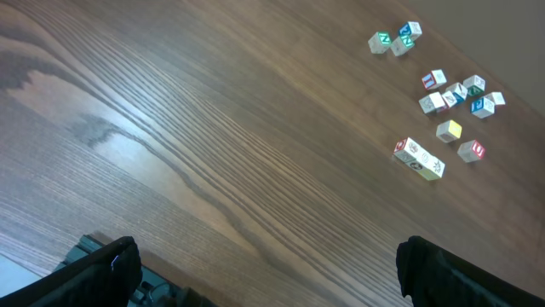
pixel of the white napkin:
no white napkin in view
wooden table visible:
yes
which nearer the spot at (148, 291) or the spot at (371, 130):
spot at (148, 291)
